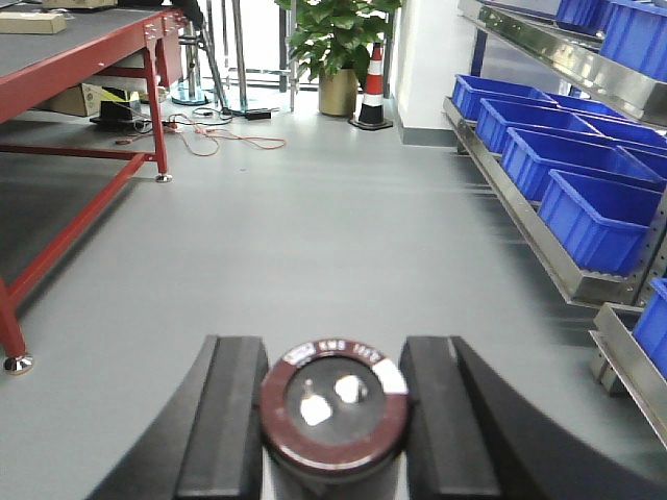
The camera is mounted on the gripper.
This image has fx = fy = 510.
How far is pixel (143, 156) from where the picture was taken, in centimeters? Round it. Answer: 253 cm
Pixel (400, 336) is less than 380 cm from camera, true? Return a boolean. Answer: true
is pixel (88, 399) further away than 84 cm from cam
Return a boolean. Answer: true
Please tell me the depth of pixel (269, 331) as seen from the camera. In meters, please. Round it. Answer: 1.70 m
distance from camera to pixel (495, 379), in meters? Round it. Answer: 0.09 m
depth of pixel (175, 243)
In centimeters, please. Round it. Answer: 221 cm
